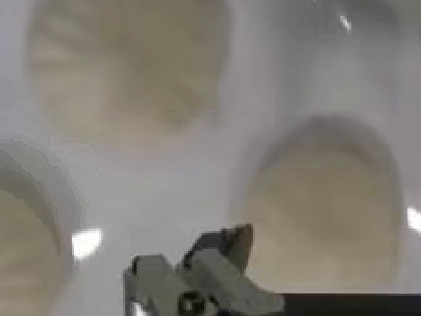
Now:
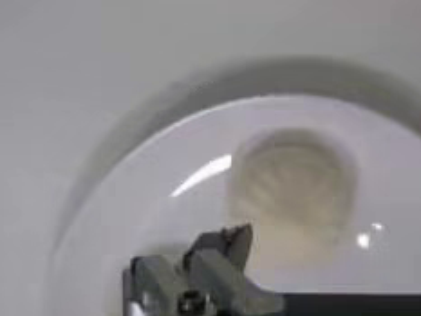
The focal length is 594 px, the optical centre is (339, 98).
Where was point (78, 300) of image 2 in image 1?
out of view
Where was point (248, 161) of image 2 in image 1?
[62, 10]
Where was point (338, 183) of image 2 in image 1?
[204, 31]
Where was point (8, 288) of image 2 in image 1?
out of view
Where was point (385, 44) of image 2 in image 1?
out of view
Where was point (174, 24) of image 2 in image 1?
out of view
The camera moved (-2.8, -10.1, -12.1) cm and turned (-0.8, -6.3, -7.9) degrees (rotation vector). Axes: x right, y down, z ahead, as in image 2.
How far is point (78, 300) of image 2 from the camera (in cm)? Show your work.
Match in image 1: out of view, so can't triangulate
Depth ≈ 38.2 cm
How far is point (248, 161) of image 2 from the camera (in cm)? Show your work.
Match in image 1: (62, 10)
Lens distortion: small
Without the rotation = (62, 10) rotated by (0.8, 6.3, 7.9) degrees = (152, -26)
Shift in y = -26 - 161 = -187 px
Pixels from centre = -26 - 98 = -124 px
Depth = (focal length × move down - pixels from centre × move ahead) / shift = (594 × (-10.1) - (-124) × (-12.1)) / (-187) = (-5999.4 - 1500.4) / (-187) = -7499.8 / (-187) = 40.1 cm
